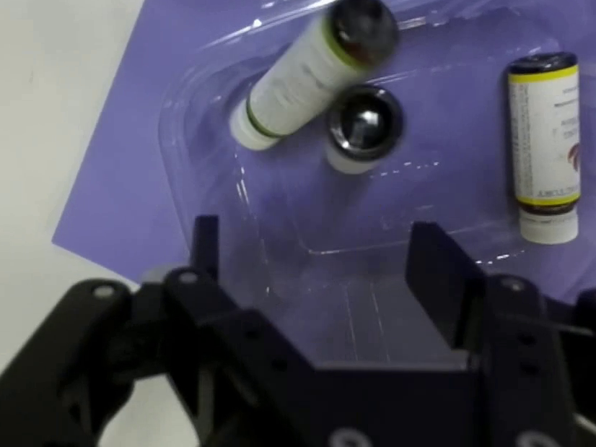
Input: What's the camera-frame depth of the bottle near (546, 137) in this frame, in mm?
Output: Along the camera's viewing axis, the bottle near (546, 137) is 212 mm out.
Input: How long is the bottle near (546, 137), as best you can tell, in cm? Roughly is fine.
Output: The maximum extent of the bottle near (546, 137) is roughly 8 cm.
